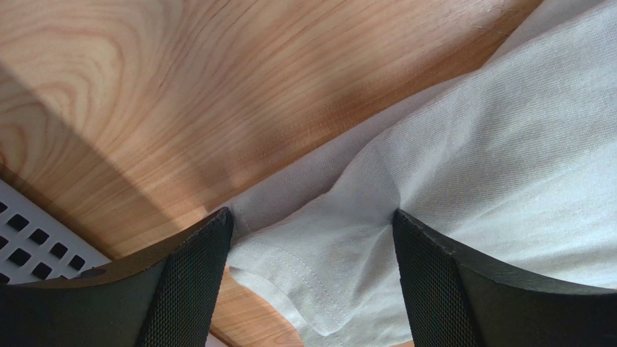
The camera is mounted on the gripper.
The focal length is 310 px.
Query: depth from camera for the spot at column 238, row 178
A rough figure will do. Reply in plain English.
Result: Looking through the camera, the spot at column 238, row 178 is about 15cm away.
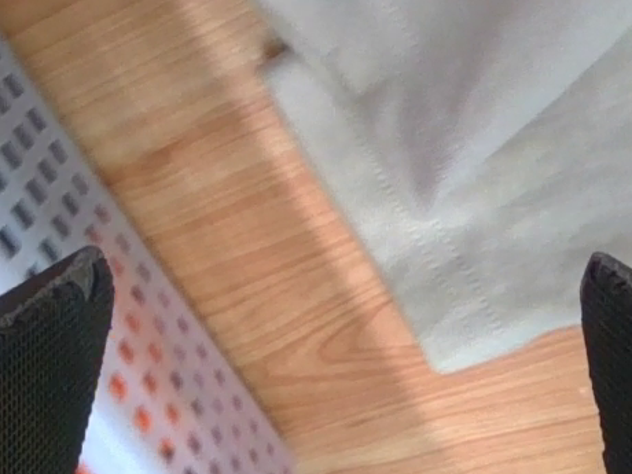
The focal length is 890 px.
Query: depth from camera for the spot at column 151, row 429
A rough figure will do. Reply in plain English.
Result: Looking through the camera, the spot at column 151, row 429 is about 21cm away.
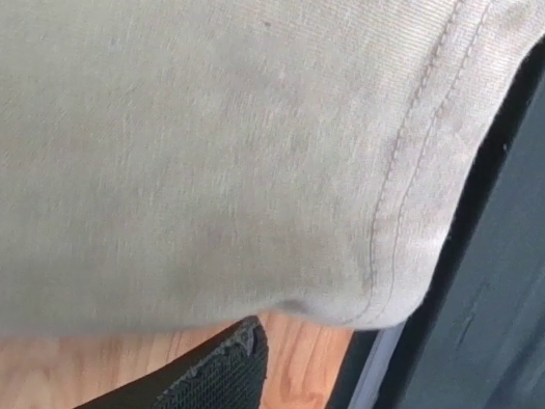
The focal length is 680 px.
Query: depth from camera for the spot at column 488, row 219
A rough figure will do. Reply in plain English.
Result: Looking through the camera, the spot at column 488, row 219 is about 18cm away.
